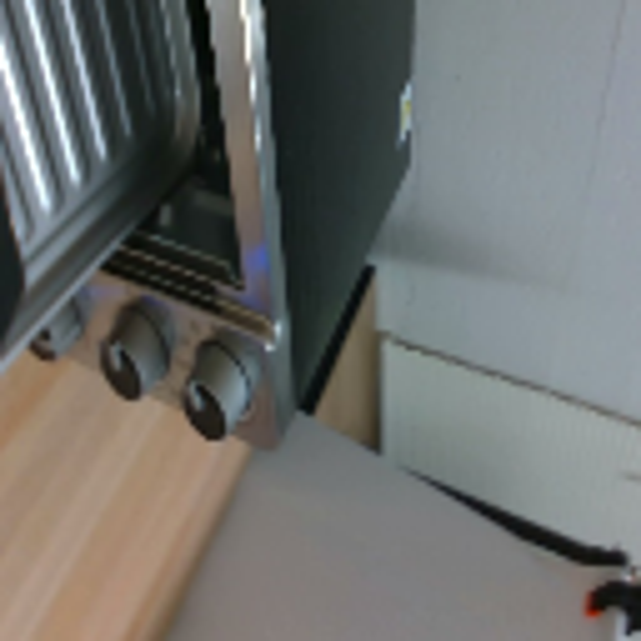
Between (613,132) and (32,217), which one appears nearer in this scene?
(32,217)

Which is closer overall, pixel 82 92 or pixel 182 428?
pixel 82 92

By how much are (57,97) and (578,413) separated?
0.971 metres

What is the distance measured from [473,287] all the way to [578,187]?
0.717ft

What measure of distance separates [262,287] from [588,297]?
0.812 m

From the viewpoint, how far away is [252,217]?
1.033 ft

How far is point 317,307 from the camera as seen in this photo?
0.389 meters

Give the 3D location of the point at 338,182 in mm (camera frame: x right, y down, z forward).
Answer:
(11, -65, 394)

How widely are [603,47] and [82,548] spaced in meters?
0.810

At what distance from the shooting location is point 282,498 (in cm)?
77.3

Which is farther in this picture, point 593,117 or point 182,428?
point 593,117

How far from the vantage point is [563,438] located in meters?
1.104

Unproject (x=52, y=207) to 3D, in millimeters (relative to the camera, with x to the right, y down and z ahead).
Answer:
(-143, -44, 333)

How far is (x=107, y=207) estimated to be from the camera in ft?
1.183

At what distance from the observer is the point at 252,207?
0.313 meters

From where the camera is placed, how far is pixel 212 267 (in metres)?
0.359

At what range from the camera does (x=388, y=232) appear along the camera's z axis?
1.135 m
